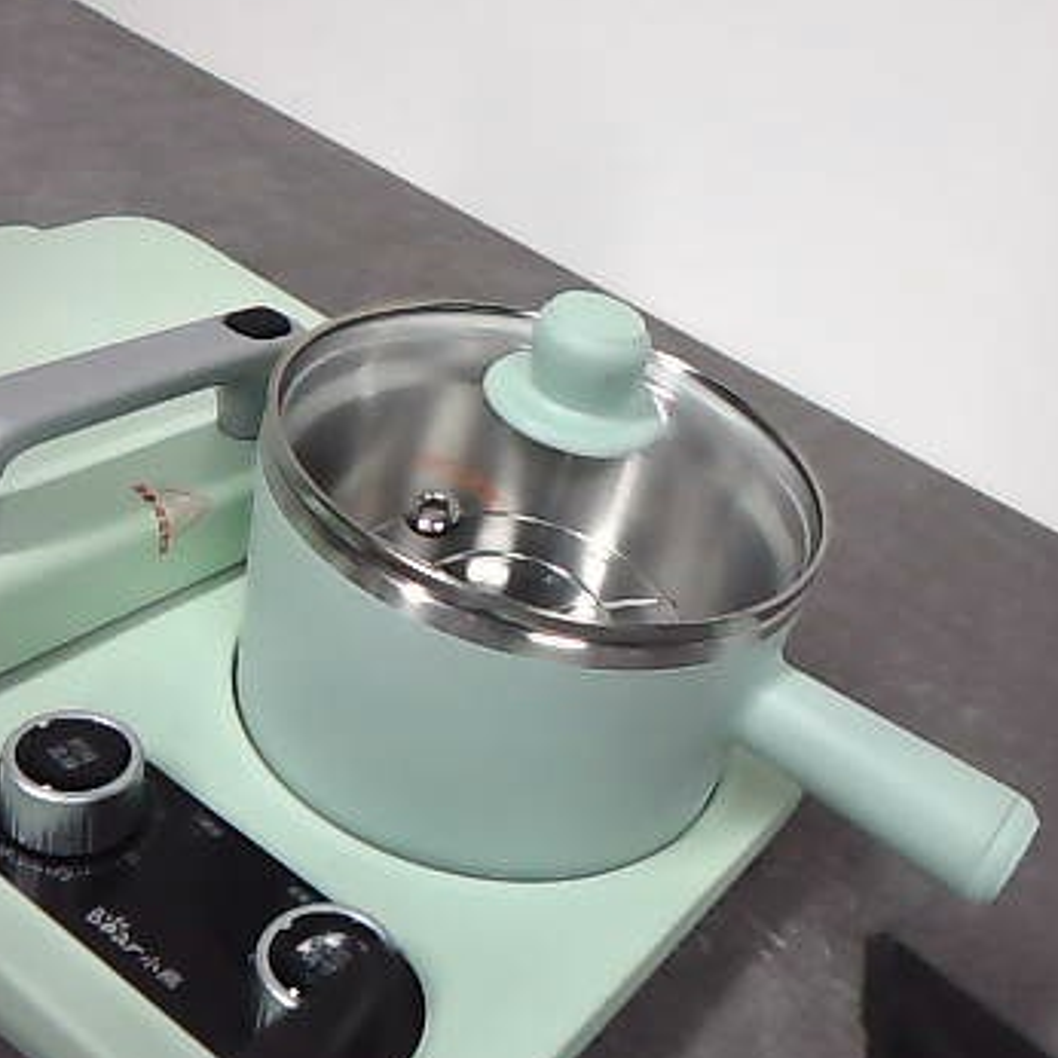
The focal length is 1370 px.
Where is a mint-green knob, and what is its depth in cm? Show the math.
Location: (576, 392)
Edge pixels: (534, 332), (650, 441)
Size in the image = √((650 - 534)² + (441 - 332)²) = 159 px
Actual size ≈ 4.3 cm
Distance from the camera = focal length · actual size / size in the image = 1370 · 4.3 / 159 = 37.1 cm
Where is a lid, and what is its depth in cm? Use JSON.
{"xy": [539, 475], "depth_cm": 40.4}
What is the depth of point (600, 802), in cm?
36.5
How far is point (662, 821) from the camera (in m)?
0.387
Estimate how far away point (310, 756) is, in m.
0.367
